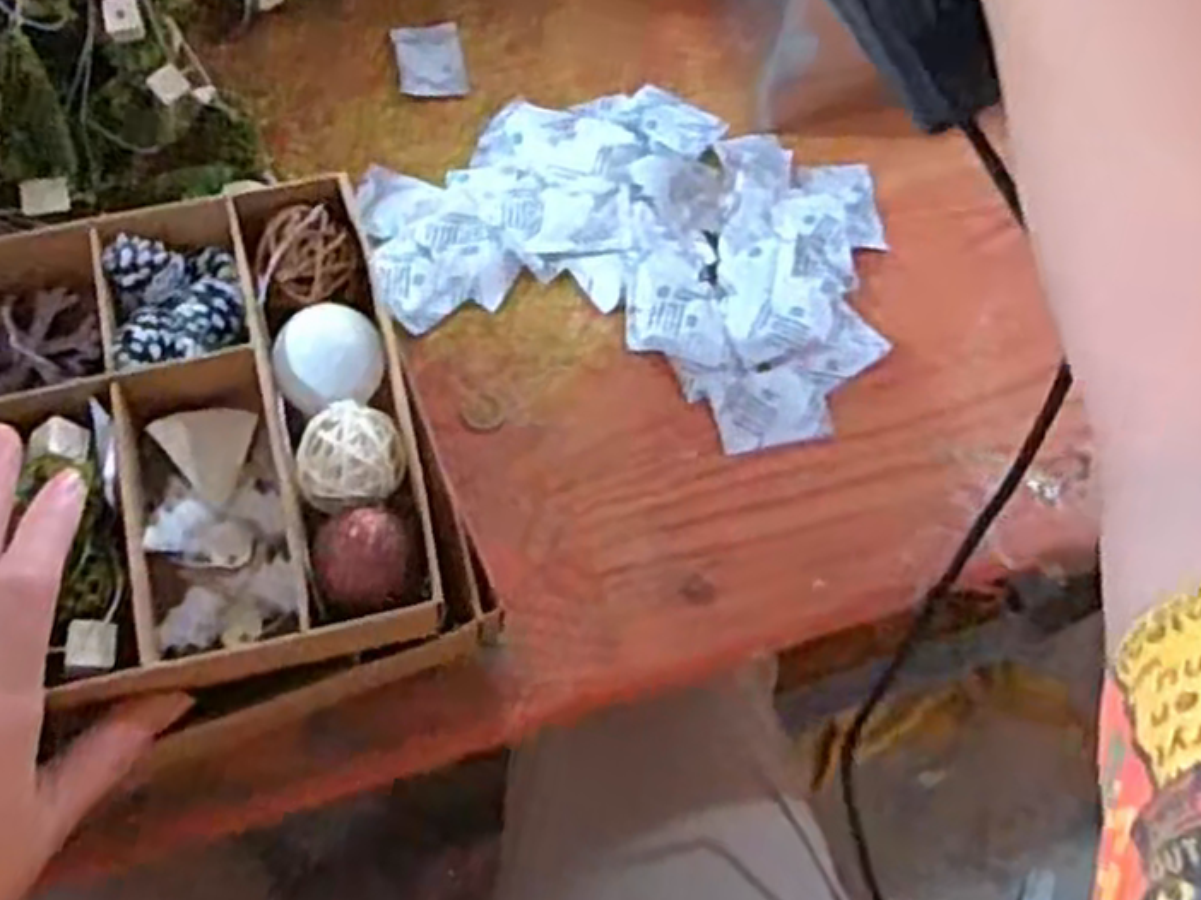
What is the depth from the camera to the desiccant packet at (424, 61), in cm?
62.7
